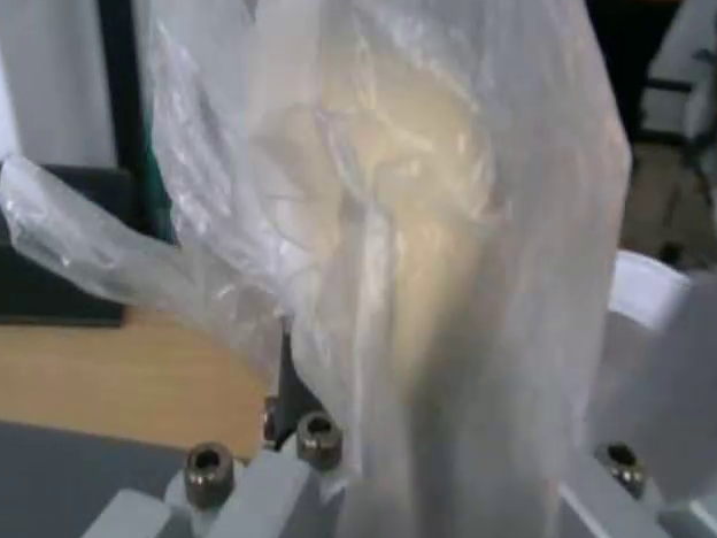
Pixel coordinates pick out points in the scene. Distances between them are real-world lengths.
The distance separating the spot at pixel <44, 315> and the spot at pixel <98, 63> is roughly 396 millimeters.
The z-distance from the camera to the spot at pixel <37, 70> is 726 millimeters.
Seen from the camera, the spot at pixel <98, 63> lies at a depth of 887 millimeters.
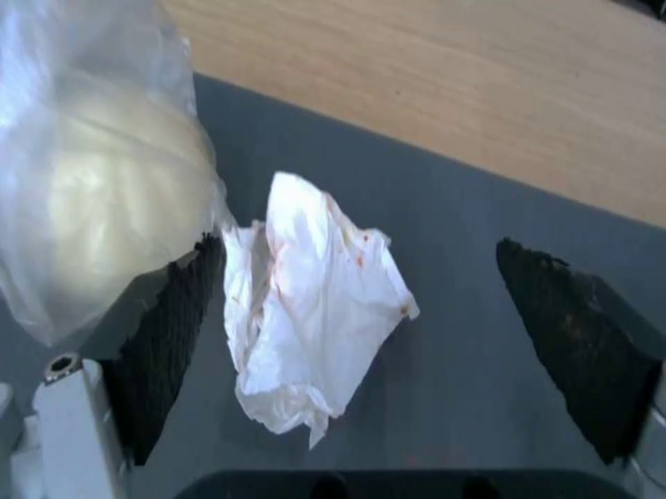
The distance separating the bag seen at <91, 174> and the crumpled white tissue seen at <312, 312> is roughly 84 millimeters.
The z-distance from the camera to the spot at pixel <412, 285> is 186 millimeters.
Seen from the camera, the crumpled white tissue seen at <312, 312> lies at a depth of 131 millimeters.
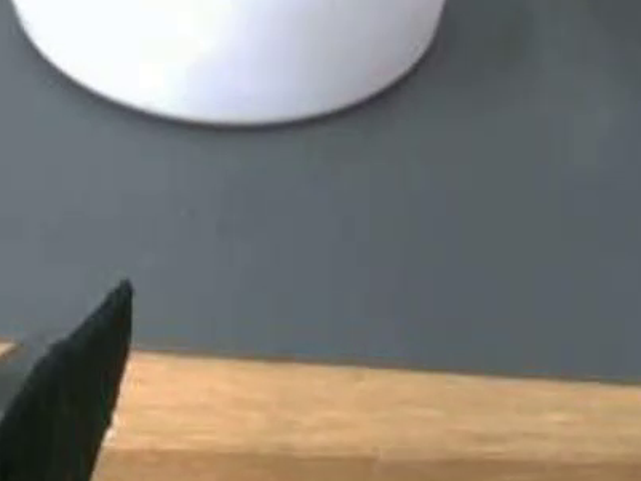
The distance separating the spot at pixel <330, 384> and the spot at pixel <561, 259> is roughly 94 millimeters.
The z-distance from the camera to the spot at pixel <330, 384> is 225 millimeters.
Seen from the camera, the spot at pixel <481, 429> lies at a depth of 219 millimeters.
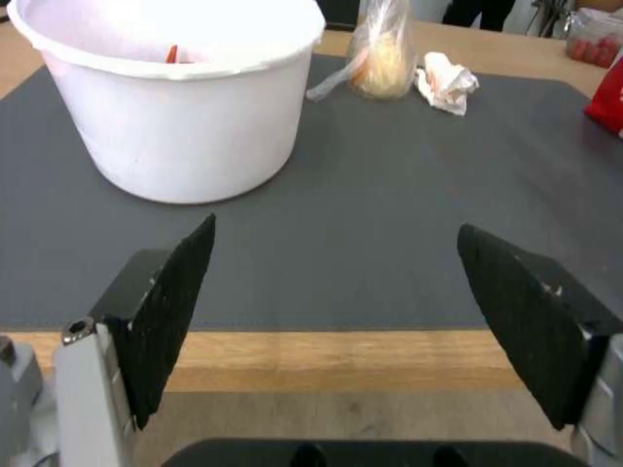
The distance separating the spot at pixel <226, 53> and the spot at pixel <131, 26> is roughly 97 millimeters.
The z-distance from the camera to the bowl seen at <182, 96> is 194 millimeters.
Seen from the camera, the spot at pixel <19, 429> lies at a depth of 69 millimeters.
